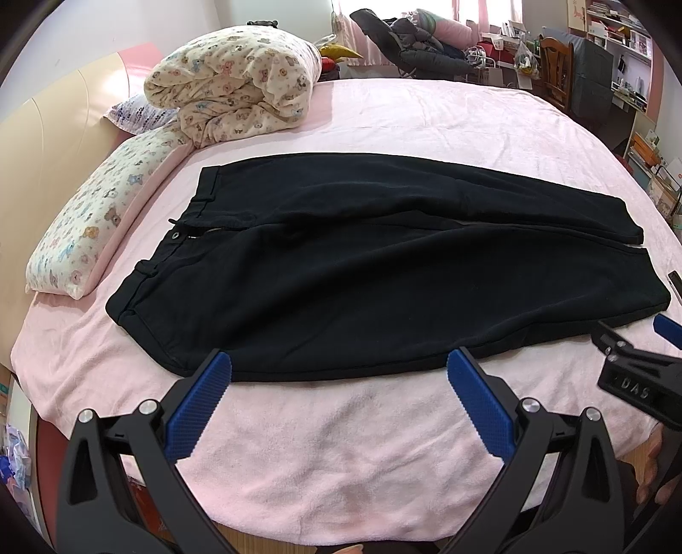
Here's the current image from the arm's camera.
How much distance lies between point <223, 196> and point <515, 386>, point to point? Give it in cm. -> About 50.1 centimeters
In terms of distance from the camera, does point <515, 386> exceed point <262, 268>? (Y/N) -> N
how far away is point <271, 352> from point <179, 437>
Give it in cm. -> About 16.2 centimeters
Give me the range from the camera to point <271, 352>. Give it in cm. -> About 22.1 centimeters
